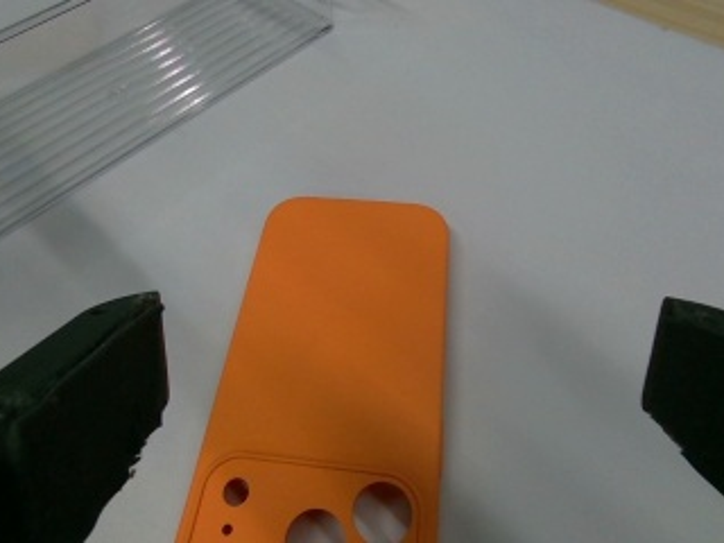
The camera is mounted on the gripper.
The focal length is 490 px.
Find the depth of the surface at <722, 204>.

about 21.0 cm

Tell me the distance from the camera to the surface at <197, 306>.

about 19.6 cm

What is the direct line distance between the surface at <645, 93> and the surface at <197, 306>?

about 24.1 cm

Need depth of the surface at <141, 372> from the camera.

about 7.0 cm

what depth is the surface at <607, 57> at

about 26.9 cm

